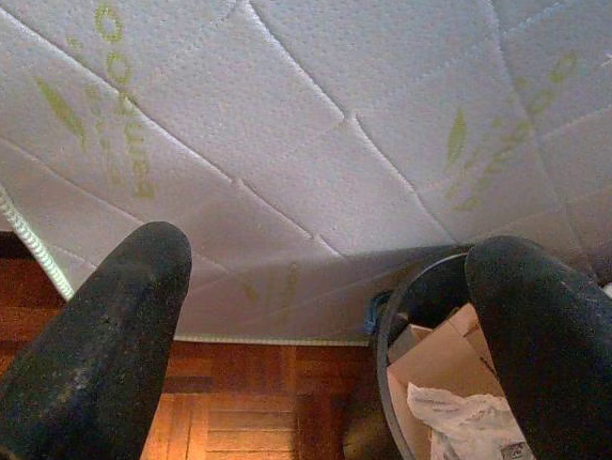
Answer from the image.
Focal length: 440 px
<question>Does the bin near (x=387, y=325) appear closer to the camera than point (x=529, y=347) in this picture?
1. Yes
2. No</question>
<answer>2. No</answer>
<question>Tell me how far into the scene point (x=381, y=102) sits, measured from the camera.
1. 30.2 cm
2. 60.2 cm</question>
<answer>1. 30.2 cm</answer>
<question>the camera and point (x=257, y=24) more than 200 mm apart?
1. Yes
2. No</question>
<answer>1. Yes</answer>
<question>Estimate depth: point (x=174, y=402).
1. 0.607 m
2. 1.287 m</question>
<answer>1. 0.607 m</answer>
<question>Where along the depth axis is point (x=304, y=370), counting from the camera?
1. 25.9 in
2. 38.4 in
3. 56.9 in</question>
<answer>1. 25.9 in</answer>
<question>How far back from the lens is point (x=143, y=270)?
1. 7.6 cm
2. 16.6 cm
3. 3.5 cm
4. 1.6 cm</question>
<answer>1. 7.6 cm</answer>
